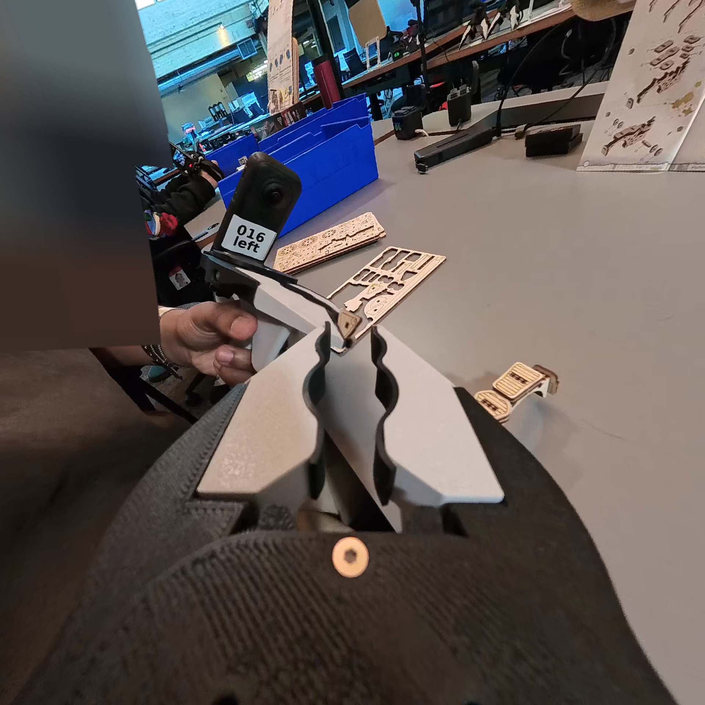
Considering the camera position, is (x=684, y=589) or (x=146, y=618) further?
(x=684, y=589)

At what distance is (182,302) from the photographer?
108.0 cm

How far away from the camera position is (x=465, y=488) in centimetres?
6.5

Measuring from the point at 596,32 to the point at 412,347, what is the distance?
2.025 m

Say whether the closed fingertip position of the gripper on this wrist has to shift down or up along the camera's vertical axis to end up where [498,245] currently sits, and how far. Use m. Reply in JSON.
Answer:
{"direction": "up", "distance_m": 0.099}

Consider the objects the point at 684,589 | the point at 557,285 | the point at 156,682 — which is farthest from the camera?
the point at 557,285

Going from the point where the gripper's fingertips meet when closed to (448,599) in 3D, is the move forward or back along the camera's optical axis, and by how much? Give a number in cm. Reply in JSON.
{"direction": "back", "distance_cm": 10.8}

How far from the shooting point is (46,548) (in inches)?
5.89

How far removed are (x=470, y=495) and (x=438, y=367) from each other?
176 millimetres

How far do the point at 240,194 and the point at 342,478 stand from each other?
22.7cm

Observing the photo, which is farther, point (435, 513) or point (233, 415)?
point (233, 415)

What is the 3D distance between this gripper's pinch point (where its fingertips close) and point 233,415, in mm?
84

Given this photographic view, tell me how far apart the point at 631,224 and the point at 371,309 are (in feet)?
0.802

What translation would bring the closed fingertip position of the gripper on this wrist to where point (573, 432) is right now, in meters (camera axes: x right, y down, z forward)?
(0.126, 0.060, 0.016)

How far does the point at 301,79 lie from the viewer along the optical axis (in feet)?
14.595

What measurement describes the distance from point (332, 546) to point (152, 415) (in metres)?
0.295

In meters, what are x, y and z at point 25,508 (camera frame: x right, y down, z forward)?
(-0.166, 0.080, 0.151)

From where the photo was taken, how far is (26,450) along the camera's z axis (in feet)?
0.538

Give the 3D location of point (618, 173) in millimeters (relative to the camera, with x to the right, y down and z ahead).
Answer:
(294, -198, 327)

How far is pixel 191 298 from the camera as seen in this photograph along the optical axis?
1077 millimetres

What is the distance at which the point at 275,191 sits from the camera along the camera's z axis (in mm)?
239

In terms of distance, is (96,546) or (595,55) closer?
(96,546)

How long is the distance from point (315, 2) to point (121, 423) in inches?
72.43

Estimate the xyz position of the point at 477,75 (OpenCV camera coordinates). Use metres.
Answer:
(0.261, -0.581, 0.620)

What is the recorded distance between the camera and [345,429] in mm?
224

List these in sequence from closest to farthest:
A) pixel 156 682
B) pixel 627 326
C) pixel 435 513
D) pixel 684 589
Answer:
1. pixel 156 682
2. pixel 435 513
3. pixel 684 589
4. pixel 627 326

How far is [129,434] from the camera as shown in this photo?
0.228 metres
